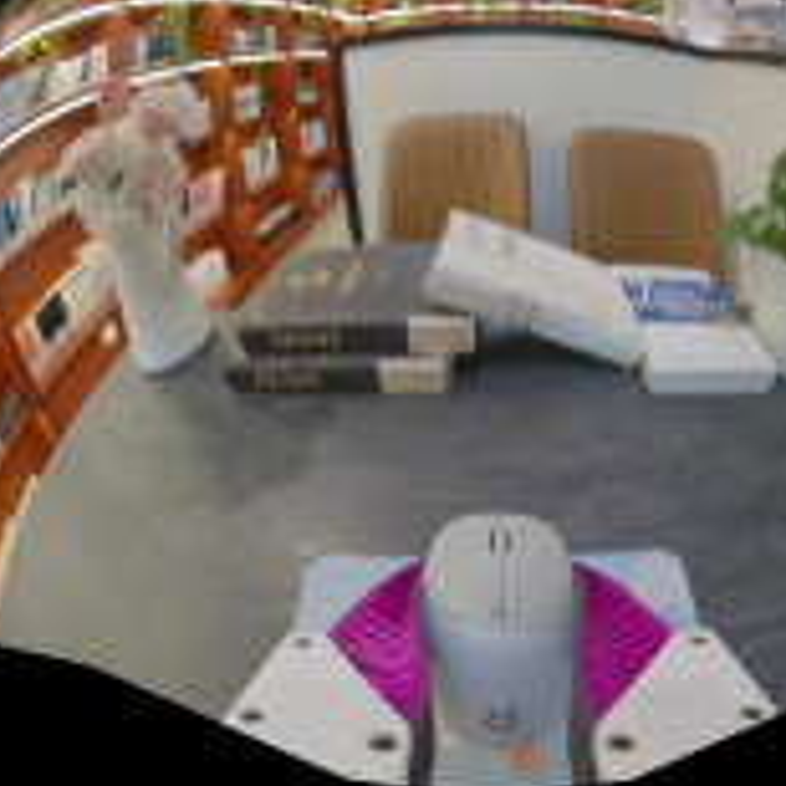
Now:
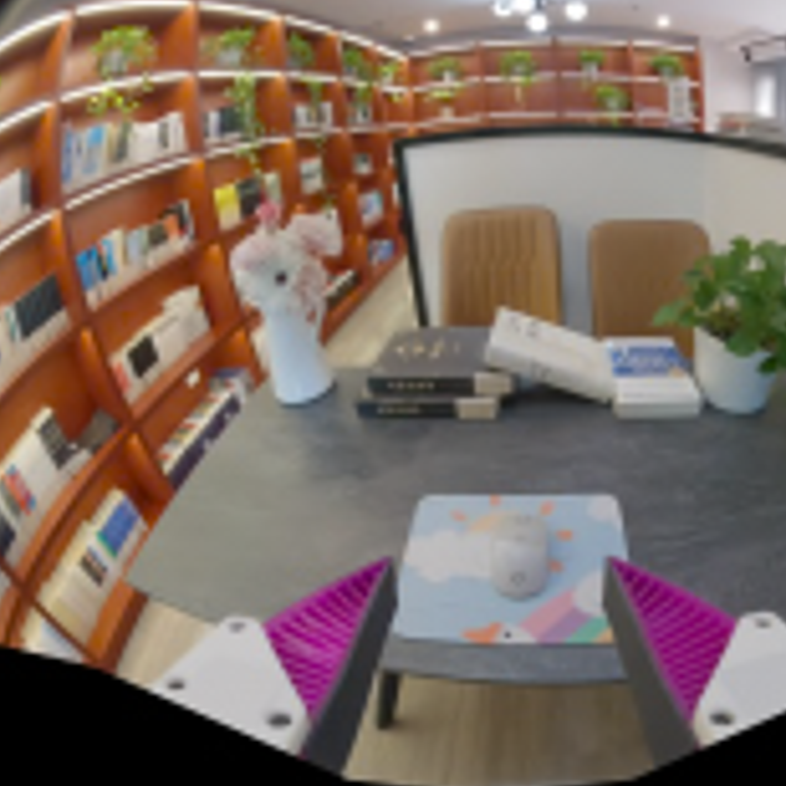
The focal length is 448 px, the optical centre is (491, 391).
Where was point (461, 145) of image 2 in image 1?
[411, 45]
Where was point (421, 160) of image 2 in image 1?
[361, 63]
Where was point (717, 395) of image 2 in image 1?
out of view
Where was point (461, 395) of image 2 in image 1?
[387, 354]
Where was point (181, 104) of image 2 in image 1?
[107, 36]
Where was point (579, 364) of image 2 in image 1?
[585, 302]
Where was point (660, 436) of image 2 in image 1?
[724, 427]
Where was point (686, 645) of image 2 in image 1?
on the gripper
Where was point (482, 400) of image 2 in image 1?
[421, 363]
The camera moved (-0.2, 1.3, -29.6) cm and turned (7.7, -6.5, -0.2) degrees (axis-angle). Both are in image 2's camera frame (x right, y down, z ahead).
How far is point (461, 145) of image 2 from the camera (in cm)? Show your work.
Match in image 1: (411, 45)
Lens distortion: too large to triangulate
Depth by eye ≈ 143.7 cm
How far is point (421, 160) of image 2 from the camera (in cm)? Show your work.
Match in image 1: (361, 63)
Lens distortion: too large to triangulate
Depth by eye ≈ 148.3 cm
